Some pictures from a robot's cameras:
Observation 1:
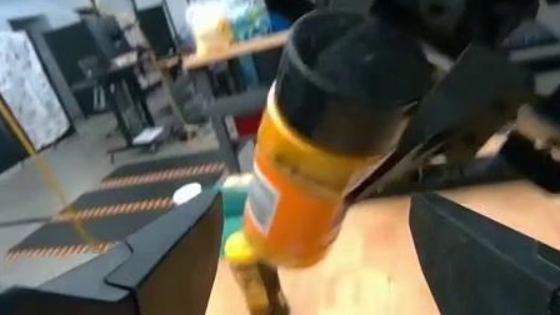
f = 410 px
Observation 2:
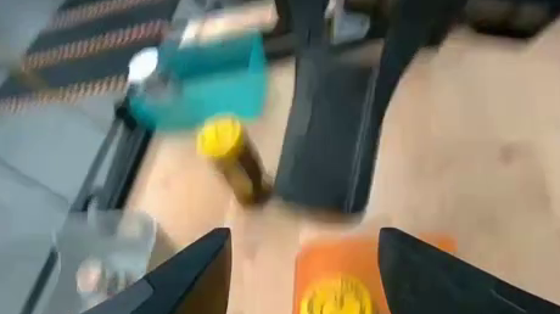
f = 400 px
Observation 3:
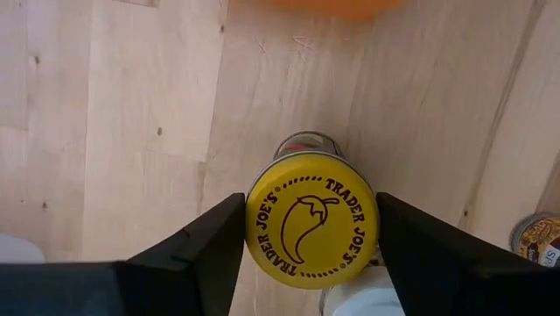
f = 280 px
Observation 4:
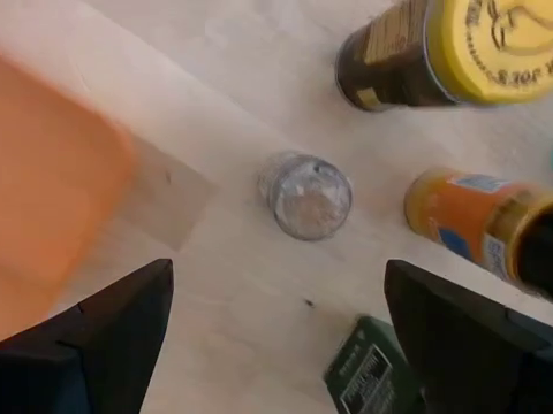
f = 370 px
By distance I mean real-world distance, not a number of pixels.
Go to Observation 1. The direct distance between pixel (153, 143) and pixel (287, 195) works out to 15 feet.
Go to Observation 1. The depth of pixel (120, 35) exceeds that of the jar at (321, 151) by 13 feet.
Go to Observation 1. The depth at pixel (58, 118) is 19 feet.
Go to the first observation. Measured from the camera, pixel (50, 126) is 18 feet away.
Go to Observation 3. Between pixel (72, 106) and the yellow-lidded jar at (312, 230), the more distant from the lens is pixel (72, 106).
